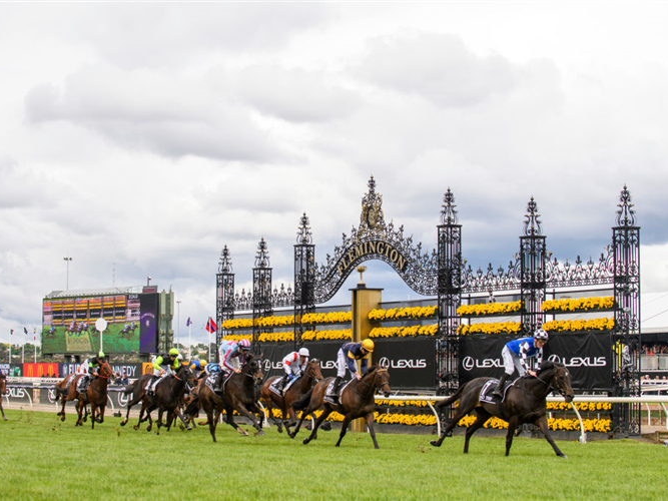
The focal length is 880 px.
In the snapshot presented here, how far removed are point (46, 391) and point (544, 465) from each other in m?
28.5

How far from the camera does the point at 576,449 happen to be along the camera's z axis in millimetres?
14365

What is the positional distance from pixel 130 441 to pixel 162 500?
302 inches

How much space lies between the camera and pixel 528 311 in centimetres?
1896

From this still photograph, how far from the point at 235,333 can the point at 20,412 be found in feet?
24.7

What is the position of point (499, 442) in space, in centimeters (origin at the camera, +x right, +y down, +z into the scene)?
(312, 362, 1667)

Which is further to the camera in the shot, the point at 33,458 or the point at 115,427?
the point at 115,427

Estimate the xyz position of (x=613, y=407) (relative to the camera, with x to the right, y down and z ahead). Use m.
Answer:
(5.43, 3.05, 17.23)

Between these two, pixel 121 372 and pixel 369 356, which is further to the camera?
pixel 121 372

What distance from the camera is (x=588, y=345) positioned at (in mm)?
17661

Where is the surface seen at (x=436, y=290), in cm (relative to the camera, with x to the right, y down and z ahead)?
(234, 91, 2025)

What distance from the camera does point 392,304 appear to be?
2156 centimetres

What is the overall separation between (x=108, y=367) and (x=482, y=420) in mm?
9704

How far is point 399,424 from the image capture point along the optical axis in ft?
68.1

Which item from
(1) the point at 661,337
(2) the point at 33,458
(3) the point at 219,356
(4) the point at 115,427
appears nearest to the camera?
(2) the point at 33,458

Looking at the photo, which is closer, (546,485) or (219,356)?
(546,485)

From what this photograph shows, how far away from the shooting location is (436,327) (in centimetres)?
2024

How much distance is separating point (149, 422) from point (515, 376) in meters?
8.20

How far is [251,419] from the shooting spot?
15561 millimetres

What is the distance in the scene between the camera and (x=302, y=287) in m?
24.0

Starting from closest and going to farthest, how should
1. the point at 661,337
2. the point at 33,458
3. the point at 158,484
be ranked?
the point at 158,484
the point at 33,458
the point at 661,337

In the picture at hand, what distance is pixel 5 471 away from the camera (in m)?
10.0

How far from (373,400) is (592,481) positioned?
5.34 metres
